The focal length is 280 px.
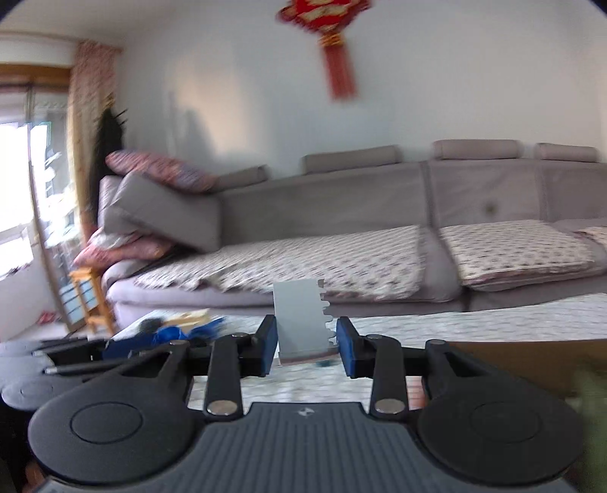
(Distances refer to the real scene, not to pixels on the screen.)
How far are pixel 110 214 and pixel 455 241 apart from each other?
1.312 m

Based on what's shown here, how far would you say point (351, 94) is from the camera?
114.1 centimetres

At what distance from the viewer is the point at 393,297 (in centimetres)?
65.7

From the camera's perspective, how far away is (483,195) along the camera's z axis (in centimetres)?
105.0

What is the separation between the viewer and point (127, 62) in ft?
4.326

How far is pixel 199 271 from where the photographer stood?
0.935m

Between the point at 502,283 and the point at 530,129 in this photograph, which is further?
the point at 530,129

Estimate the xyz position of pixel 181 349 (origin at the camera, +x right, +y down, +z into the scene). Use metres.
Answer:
(-0.040, 0.028, 0.080)

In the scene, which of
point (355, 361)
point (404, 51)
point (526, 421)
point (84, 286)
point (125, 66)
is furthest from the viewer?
point (125, 66)

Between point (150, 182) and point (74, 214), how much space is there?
2.869ft

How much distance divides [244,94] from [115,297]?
45.59 inches

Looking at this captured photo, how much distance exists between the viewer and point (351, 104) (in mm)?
1164

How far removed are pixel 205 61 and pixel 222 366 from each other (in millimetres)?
1745

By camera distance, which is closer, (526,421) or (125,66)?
(526,421)

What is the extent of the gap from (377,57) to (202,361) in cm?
142.6

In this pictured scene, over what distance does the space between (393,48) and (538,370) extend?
4.611 feet

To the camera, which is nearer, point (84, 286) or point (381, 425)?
point (381, 425)

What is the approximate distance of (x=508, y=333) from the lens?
283 millimetres

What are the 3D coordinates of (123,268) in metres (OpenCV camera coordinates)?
(-0.787, 0.034, 1.009)

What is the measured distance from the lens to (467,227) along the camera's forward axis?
38.51 inches

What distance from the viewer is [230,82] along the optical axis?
1256 millimetres

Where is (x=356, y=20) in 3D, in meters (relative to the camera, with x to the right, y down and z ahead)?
(0.232, -1.177, 0.997)

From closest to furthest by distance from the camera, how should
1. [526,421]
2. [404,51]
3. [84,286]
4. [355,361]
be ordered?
[526,421], [355,361], [404,51], [84,286]
